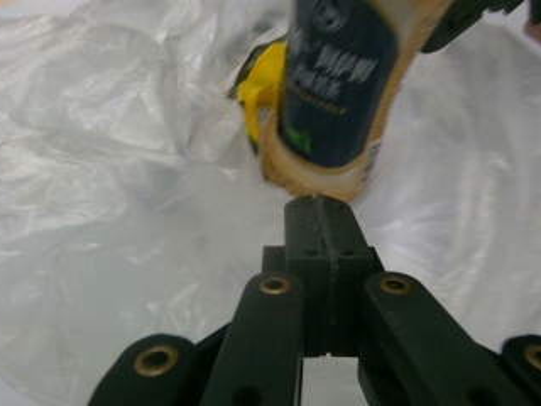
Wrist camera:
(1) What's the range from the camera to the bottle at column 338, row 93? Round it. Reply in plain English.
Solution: Approximately 0.15 metres.
